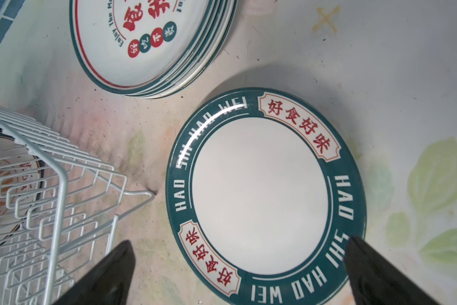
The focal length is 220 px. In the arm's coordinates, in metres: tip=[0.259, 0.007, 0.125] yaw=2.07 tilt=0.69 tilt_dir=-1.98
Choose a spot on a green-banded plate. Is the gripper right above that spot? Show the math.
Green-banded plate: pixel (257, 191)
Where the gripper would land: (288, 196)
Error right in the picture: about -0.029 m
Error up in the picture: about 0.001 m
Picture right, in the arm's axes = (cos(yaw), sin(yaw)) = (cos(2.07), sin(2.07)) = (-0.479, 0.878)
Picture up, in the arm's axes = (-sin(yaw), cos(yaw)) = (-0.878, -0.479)
Move = error right * picture right + error up * picture up = -0.029 * (-0.479, 0.878) + 0.001 * (-0.878, -0.479) = (0.013, -0.026) m
New position = tip + move = (0.259, 0.007) + (0.013, -0.026) = (0.272, -0.019) m
Distance to move = sqrt(0.013^2 + (-0.026)^2) = 0.029 m
Lined up (within 0.02 m)? 0.029 >= 0.02, so no
